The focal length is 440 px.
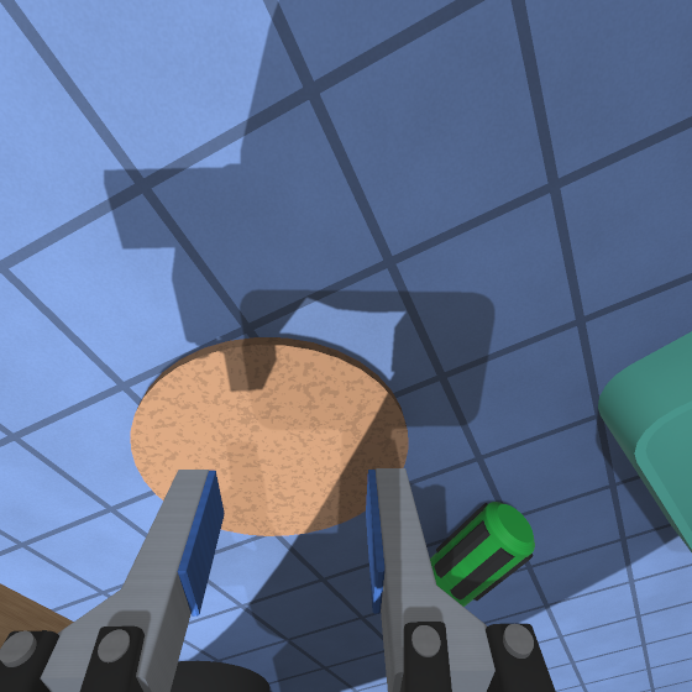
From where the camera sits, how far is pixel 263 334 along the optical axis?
128 mm

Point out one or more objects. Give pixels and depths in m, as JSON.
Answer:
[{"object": "screwdriver", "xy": [482, 552], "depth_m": 0.168}, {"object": "coaster", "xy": [271, 431], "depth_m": 0.145}]

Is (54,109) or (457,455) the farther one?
(457,455)

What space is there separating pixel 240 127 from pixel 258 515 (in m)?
0.134

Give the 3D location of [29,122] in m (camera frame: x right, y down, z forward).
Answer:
(-0.067, -0.047, 0.094)

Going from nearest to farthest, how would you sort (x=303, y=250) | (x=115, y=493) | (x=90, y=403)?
(x=303, y=250), (x=90, y=403), (x=115, y=493)

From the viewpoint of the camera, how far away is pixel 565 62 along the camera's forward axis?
95 mm

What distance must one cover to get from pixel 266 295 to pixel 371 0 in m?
0.069

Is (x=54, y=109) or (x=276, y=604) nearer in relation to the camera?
(x=54, y=109)

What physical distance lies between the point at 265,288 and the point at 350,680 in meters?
0.272

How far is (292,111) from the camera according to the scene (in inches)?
3.80

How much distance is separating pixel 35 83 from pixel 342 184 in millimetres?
66

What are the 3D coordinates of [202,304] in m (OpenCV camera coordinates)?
(-0.039, -0.011, 0.121)

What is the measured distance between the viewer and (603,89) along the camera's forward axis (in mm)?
98

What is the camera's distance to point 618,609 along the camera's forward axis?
0.245 metres

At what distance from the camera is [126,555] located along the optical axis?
0.185 meters

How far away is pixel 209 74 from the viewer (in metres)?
0.092

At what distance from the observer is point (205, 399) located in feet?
0.444
